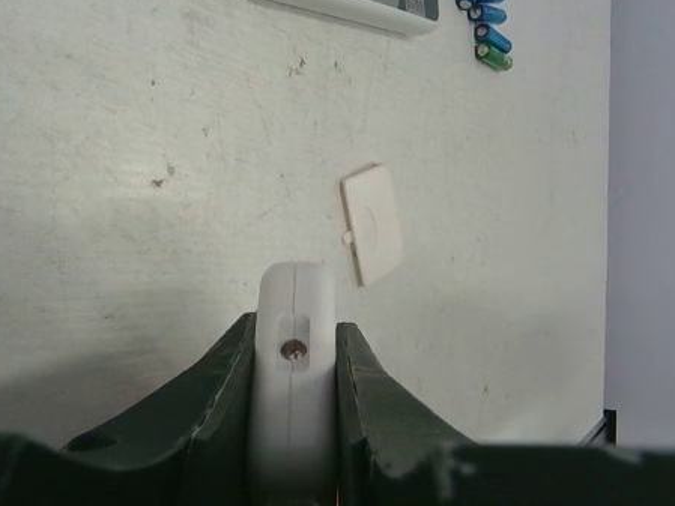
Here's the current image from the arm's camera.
Question: Can you tell me which is farther away, the surface at 53,54 or the surface at 152,319?
Answer: the surface at 152,319

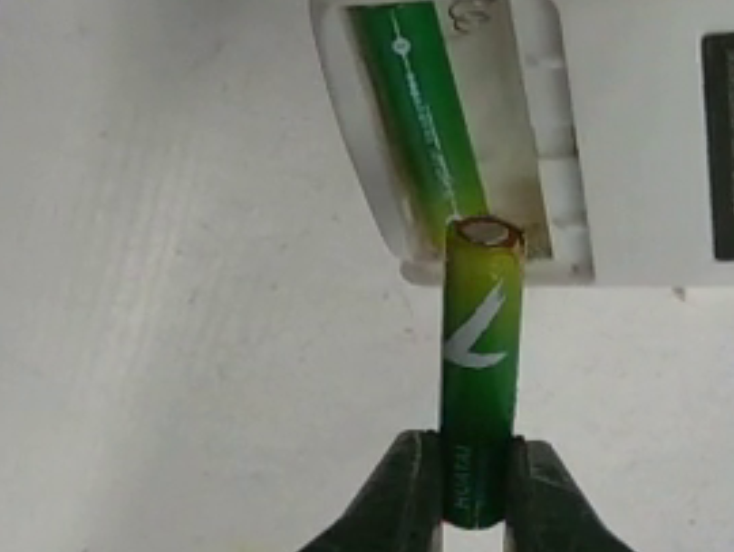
Question: Can you tell me which is farther away, the surface at 360,88 or the surface at 265,221?
Answer: the surface at 265,221

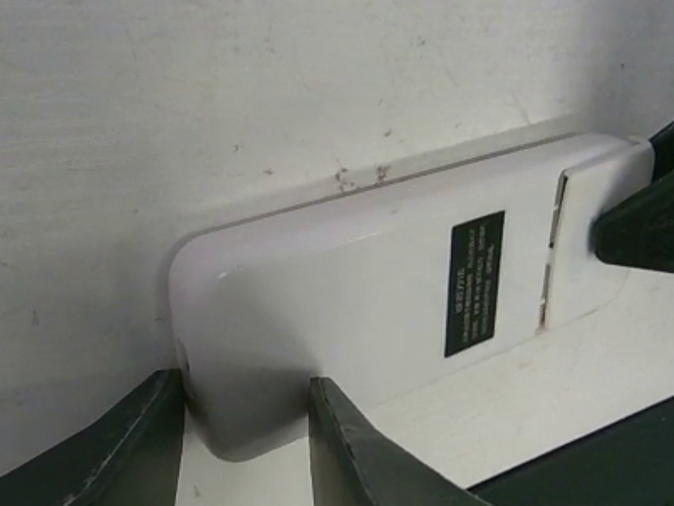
Question: Can you tell me which is farther away, the surface at 317,178 or the surface at 482,376?
Answer: the surface at 482,376

